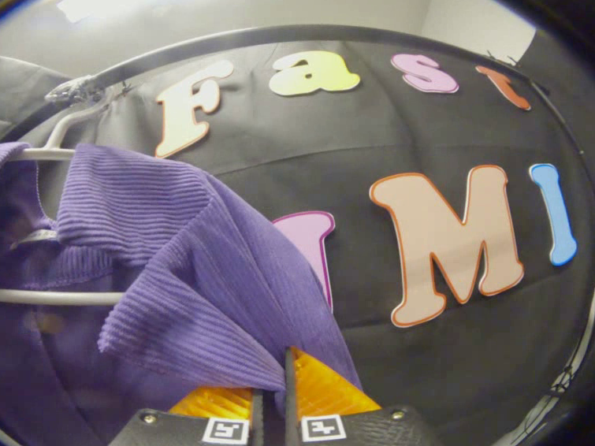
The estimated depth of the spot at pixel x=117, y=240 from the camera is 4.0 in.
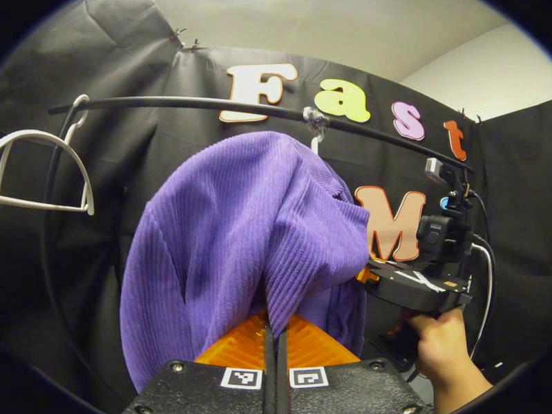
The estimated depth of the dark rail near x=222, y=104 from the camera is 9.6 in.
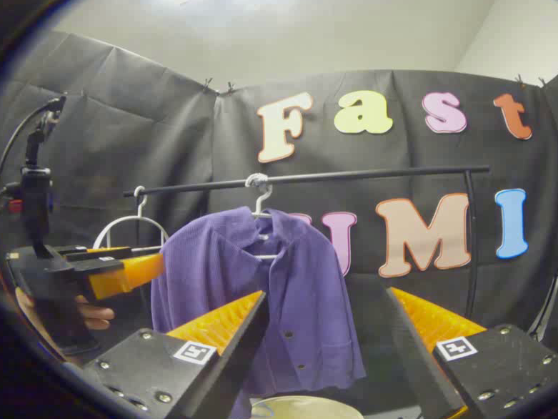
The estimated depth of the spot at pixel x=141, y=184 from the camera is 30.0 in.
